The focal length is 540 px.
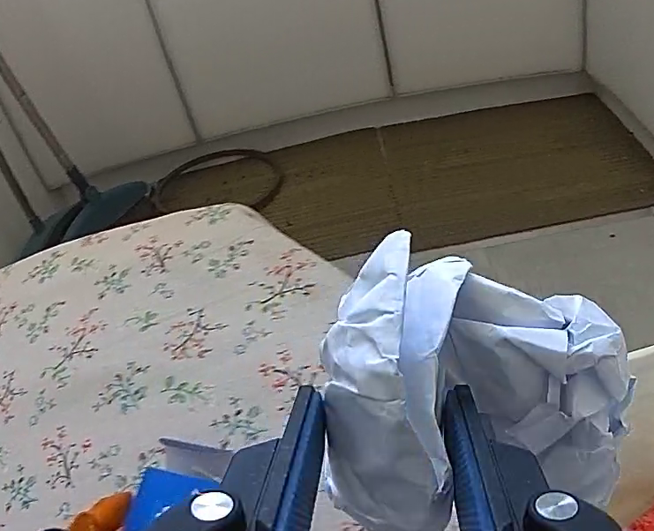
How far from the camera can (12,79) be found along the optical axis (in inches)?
30.16

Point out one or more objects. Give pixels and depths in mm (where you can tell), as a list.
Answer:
- woven mat (458, 165): 976 mm
- blue box (171, 496)

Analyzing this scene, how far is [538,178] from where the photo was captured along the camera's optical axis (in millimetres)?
899

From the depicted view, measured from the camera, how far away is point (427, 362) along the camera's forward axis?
0.323 feet

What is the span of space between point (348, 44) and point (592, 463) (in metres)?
0.97

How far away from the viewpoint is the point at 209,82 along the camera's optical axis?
100.9 cm

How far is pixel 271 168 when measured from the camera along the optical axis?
3.632 ft

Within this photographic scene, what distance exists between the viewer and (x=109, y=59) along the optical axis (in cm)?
95.4

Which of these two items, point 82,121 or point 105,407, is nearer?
point 105,407

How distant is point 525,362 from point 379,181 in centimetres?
90.3

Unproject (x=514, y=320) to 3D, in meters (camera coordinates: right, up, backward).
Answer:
(0.041, -0.012, -0.114)

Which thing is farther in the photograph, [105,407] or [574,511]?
[105,407]

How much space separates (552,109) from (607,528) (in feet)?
3.71

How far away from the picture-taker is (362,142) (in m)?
1.10

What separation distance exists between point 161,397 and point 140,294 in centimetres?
12.2

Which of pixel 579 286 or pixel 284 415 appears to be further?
pixel 579 286

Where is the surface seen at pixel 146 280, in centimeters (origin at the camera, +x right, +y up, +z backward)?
(-17.5, -1.4, -50.5)

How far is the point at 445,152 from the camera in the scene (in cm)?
101.6
